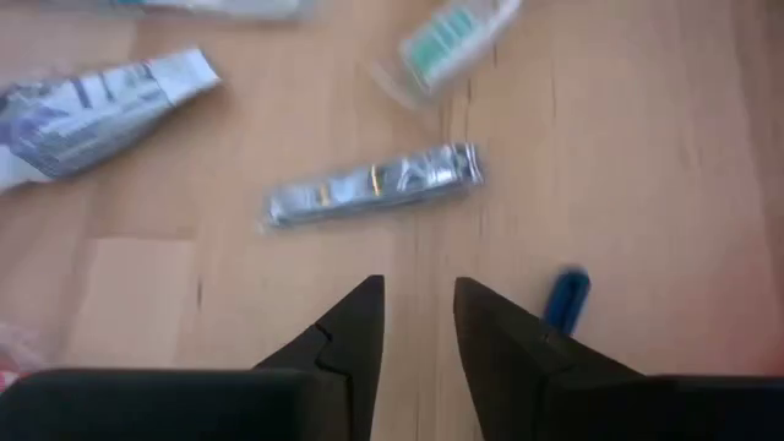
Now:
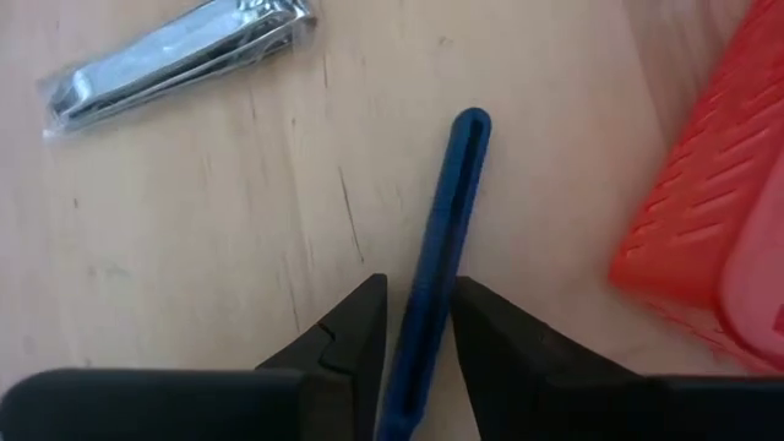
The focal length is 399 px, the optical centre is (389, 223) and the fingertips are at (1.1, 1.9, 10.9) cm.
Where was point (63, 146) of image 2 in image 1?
[269, 239]
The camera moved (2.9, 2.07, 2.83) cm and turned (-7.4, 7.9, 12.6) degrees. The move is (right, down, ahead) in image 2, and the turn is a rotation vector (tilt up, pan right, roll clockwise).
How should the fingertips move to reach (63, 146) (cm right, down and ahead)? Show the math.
Match in image 1: (269, 239)
Lens distortion: small
With the camera's turn undone = (269, 239) rotated by (7.4, -7.9, -12.6) degrees = (208, 221)
Parallax in x = 208 - 63 = 145 px
Pixels from centre = 208 - 389 = -181 px
Depth = (focal length × move right - pixels from centre × move ahead) / parallax = (399 × 2.9 - (-181) × 2.83) / 145 = (1157.1 - (-512.23)) / 145 = 1669.33 / 145 = 11.5 cm
Right of the camera = (x - centre x) × depth / focal length = (63 - 389) × 11.5 / 399 = -9.4 cm
Down from the camera = (y - centre y) × depth / focal length = (146 - 223) × 11.5 / 399 = -2.2 cm
From the fingertips = (right, down, depth) - fingertips = (-9.4, -2.2, 11.5) - (1.1, 1.9, 10.9) = (-10.5, -4.1, 0.6) cm
Between the fingers? no
